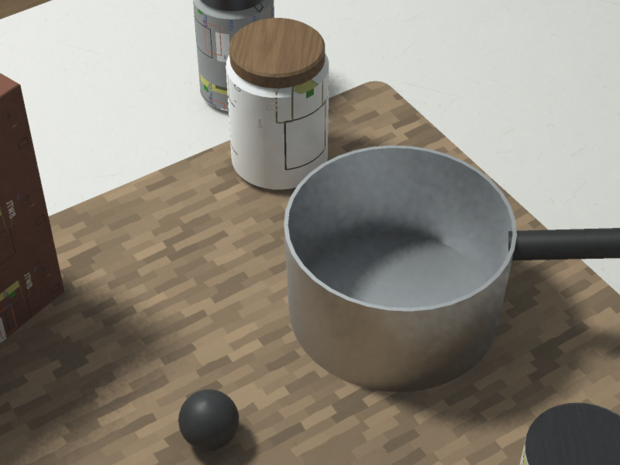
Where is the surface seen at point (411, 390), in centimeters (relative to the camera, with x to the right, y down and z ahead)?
(7.5, 11.7, 91.5)

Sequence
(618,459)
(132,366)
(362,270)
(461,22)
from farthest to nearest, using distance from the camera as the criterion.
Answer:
(461,22) → (362,270) → (132,366) → (618,459)

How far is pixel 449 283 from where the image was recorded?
38.79 inches

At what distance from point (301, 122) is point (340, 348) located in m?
0.209

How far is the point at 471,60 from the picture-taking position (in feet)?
3.912

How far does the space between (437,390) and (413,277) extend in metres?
0.110

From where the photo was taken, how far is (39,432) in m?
0.890

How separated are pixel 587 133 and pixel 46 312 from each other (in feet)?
1.654

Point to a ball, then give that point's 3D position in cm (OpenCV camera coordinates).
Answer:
[208, 419], at (-7.0, 12.9, 85.0)

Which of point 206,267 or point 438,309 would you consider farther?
point 206,267

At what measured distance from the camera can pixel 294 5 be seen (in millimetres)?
1255

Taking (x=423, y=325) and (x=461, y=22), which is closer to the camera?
(x=423, y=325)

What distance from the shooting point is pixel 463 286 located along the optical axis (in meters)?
0.983

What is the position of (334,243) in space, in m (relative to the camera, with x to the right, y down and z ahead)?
(0.020, 0.009, 1.014)

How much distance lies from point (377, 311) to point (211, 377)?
15.1 cm

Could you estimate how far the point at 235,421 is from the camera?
863mm

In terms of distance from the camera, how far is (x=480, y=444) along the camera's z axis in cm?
88.3

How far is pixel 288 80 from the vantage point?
3.206 feet
